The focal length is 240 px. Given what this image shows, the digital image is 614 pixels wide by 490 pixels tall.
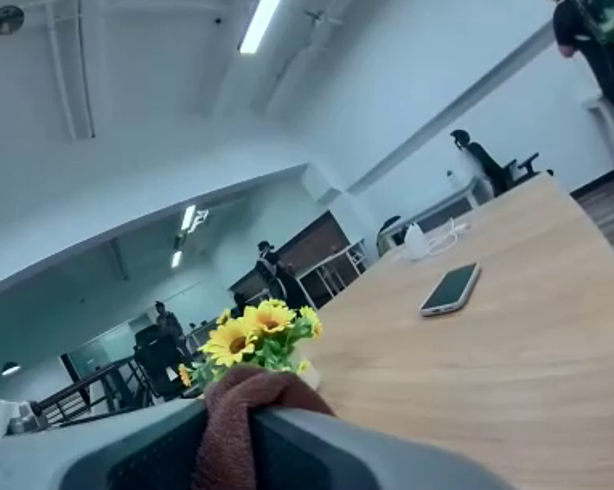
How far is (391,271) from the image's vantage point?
901mm

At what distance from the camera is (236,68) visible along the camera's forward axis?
103.54 inches

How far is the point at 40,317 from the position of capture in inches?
121.60

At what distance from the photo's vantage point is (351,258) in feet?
11.839

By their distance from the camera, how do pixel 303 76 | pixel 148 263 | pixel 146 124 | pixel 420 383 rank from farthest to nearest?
pixel 148 263 > pixel 303 76 > pixel 146 124 > pixel 420 383

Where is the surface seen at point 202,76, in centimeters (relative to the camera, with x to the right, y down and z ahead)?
(-113.3, -217.0, 258.0)

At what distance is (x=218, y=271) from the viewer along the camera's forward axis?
218.70 inches

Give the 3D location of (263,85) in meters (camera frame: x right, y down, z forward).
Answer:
(-0.499, -2.367, 3.316)

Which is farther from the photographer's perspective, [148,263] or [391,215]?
[148,263]

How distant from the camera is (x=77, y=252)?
161.8 cm

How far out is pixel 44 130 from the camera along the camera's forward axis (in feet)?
4.872

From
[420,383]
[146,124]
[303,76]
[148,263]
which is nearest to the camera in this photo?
[420,383]

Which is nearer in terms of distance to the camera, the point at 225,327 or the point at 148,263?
the point at 225,327

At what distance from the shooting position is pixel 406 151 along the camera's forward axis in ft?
10.264

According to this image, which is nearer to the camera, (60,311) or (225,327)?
(225,327)

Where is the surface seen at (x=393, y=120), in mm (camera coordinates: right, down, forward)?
(1114, -1514, 2988)

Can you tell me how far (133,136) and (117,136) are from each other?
7.54 inches

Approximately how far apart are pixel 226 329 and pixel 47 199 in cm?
264.9

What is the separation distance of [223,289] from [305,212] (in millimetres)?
2715

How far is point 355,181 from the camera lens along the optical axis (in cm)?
366.4

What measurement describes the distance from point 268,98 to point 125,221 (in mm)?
2745

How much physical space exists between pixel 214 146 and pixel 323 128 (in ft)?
5.361

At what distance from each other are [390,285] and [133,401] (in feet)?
7.211
